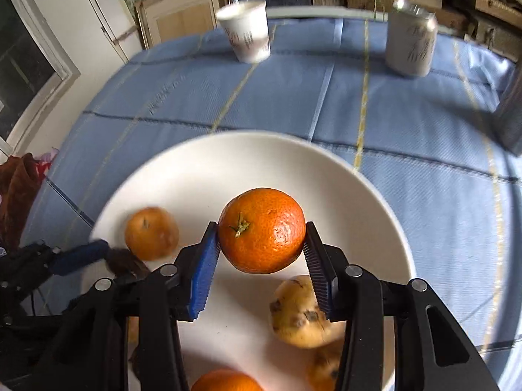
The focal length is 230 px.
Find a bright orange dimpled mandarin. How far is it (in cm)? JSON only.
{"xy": [261, 230], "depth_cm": 10.0}
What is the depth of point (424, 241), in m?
0.14
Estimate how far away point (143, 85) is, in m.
0.36
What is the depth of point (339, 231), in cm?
14.7
